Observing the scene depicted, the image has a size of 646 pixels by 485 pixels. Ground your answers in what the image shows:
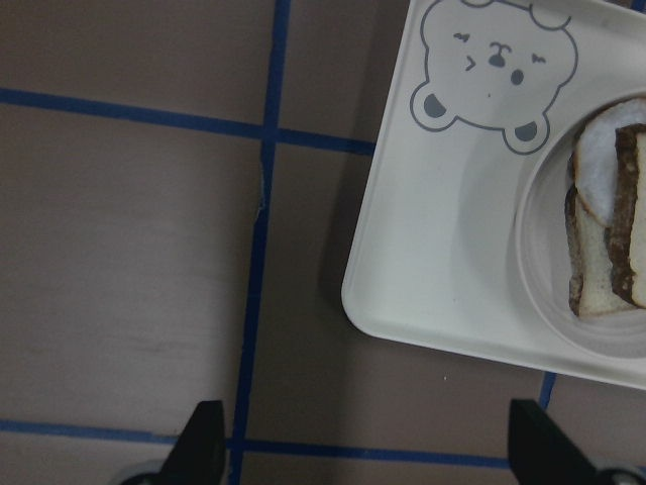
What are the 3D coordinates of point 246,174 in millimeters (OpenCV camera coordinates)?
(-56, -50, 331)

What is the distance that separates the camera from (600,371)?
379 millimetres

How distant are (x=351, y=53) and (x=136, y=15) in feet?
0.475

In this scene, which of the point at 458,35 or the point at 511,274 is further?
the point at 511,274

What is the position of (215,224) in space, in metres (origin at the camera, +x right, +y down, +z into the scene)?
(-0.078, -0.014, 0.333)

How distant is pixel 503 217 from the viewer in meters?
0.351

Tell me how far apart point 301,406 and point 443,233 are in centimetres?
17.1

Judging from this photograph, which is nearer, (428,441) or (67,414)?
(67,414)

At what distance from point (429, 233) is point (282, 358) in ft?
0.475

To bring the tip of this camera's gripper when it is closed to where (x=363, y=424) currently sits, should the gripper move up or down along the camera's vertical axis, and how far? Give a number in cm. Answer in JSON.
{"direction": "down", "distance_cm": 8.5}

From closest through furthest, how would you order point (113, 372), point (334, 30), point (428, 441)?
point (334, 30) < point (113, 372) < point (428, 441)

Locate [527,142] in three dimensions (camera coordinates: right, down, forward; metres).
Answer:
(0.148, -0.074, 0.343)

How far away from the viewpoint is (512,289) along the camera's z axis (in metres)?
0.361

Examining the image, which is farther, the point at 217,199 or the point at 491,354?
the point at 491,354

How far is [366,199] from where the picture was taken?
1.109ft

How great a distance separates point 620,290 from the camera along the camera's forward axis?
331 mm

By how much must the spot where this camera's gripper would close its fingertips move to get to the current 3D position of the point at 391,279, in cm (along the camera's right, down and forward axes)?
(3.6, -3.1, 18.9)

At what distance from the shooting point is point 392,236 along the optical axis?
1.130ft

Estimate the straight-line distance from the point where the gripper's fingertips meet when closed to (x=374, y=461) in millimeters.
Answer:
247

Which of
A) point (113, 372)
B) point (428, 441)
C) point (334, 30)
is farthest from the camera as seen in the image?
point (428, 441)

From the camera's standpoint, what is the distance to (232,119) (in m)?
0.324

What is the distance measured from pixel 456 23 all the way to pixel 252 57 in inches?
5.64

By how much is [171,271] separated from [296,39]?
183mm

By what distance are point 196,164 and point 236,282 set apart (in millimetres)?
89

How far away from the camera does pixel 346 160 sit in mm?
336

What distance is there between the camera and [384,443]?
37.4cm

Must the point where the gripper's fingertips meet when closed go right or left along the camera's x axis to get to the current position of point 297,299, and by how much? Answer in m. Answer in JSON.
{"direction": "left", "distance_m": 0.034}
